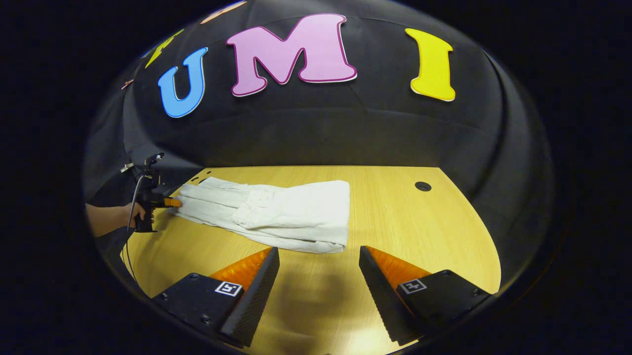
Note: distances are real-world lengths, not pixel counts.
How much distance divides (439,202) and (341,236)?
314 millimetres

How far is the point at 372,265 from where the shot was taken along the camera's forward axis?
104 mm

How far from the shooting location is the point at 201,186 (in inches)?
20.58

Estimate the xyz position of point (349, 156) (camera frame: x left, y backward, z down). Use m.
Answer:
(-0.112, -0.532, -0.100)

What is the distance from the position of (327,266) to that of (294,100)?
465 mm

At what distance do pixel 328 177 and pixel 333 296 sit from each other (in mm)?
408

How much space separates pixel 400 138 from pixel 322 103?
279mm

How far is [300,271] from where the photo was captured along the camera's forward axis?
24.1 cm

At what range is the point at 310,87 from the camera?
35.9 cm

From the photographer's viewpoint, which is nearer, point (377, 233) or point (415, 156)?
point (377, 233)

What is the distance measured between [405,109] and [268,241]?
0.535 metres

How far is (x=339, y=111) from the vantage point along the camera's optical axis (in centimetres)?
41.0

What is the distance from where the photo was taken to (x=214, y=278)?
0.072 m

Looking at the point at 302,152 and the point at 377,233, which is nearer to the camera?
the point at 377,233

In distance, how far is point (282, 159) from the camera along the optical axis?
1.893 ft

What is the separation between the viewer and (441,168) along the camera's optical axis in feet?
1.644

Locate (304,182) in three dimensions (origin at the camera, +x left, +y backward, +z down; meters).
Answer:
(0.041, -0.513, 0.005)

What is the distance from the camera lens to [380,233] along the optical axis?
298mm

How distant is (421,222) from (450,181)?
0.928 ft

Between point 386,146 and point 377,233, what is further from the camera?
point 386,146

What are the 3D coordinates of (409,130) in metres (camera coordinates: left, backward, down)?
(-0.297, -0.424, -0.185)
